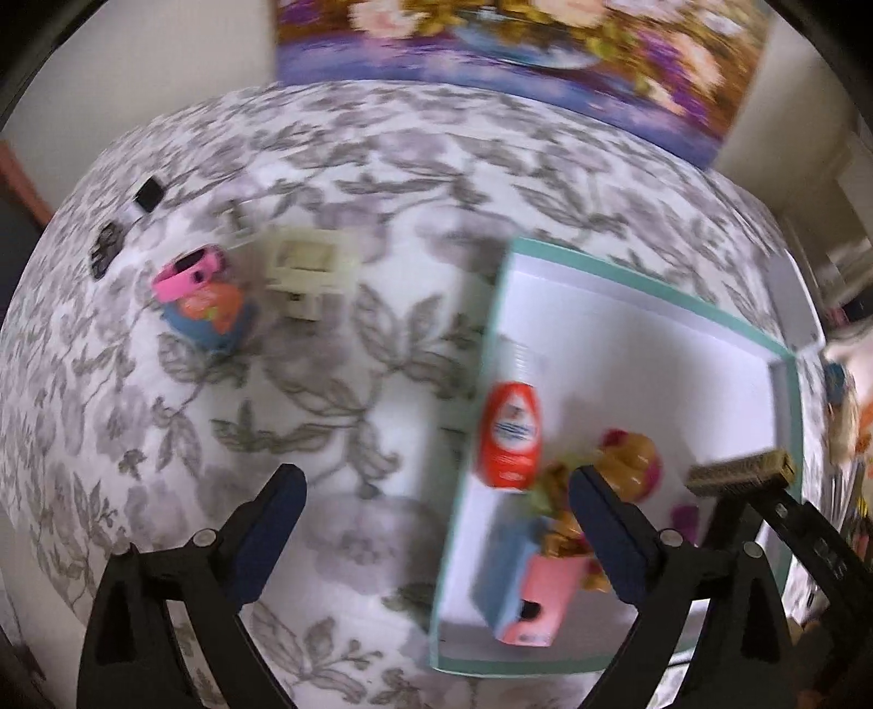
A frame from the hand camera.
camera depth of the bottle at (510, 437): 15.1 centimetres
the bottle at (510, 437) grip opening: 2.8 centimetres
